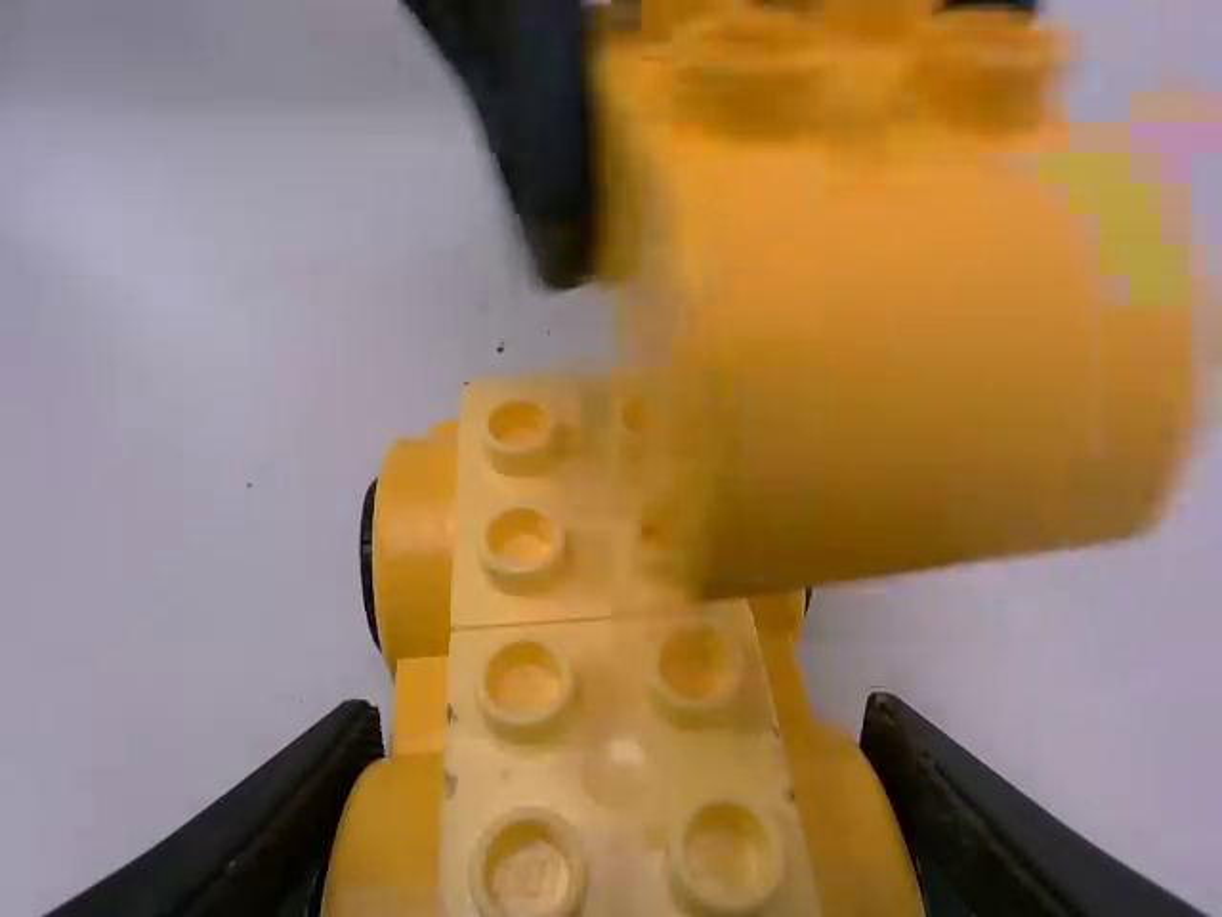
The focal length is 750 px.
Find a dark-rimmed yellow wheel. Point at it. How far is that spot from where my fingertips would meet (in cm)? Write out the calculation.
Where the fingertips would meet: at (618, 742), depth ≈ 9.5 cm
Dark-rimmed yellow wheel: at (411, 547), depth ≈ 8.6 cm
Forward = object depth - fingertip depth = 8.6 - 9.5 = -0.9 cm
Right of the fingertips ≈ -2.4 cm
Down from the fingertips ≈ -2.6 cm
Straight-line distance = √(forward² + right² + down²) = √((-0.9)² + (-2.4)² + (-2.6)²) = 3.7 cm
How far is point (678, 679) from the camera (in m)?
0.07
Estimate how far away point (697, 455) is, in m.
0.05
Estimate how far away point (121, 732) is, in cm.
10.8
